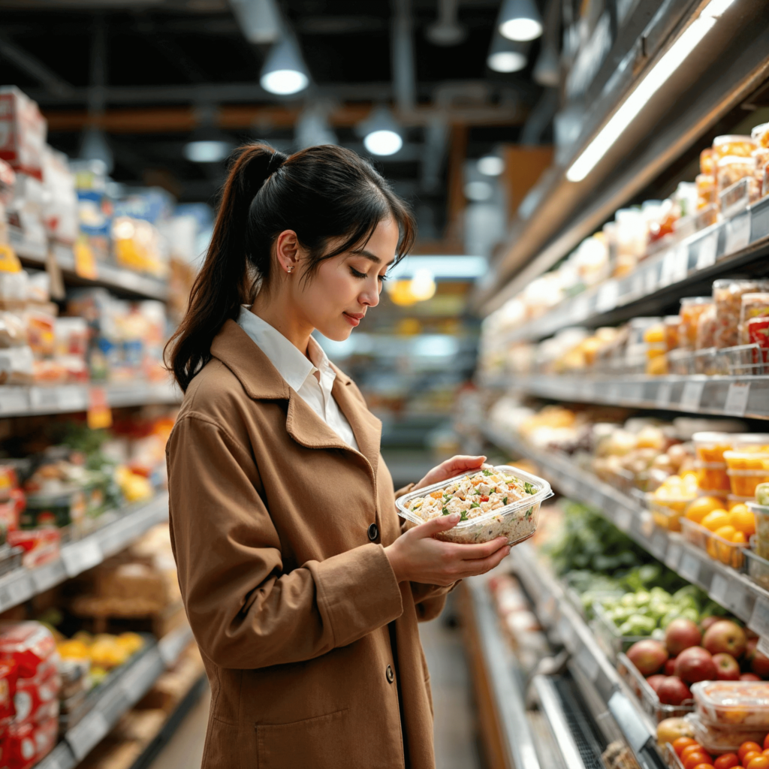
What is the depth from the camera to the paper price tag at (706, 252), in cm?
165.9
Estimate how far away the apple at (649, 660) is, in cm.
181.2
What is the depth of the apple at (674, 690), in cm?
166.1
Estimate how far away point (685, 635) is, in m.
1.825
